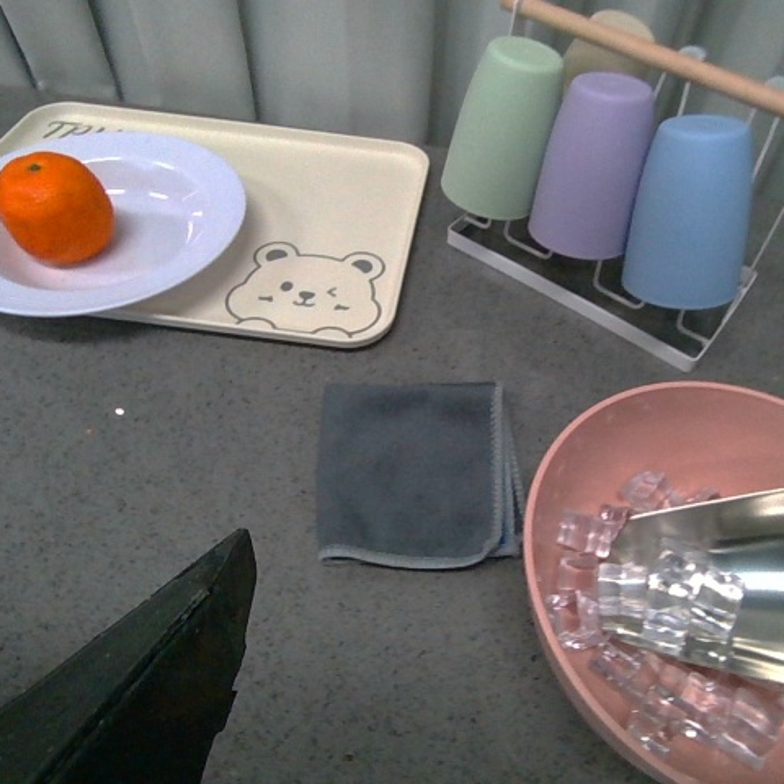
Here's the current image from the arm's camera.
Prompt: Lateral shift needed to align the end effector with the metal scoop (mm)? Answer in JSON. Positive means left.
Response: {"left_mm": -135}

Prompt: Measure the gap from the fingertips to the pink bowl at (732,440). (Unit: mm) Answer in JSON.
Response: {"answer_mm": 295}

Prompt: From the wrist camera view, how far is the grey cloth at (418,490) from the fingertips (mm)? Answer in JSON.
Response: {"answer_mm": 293}

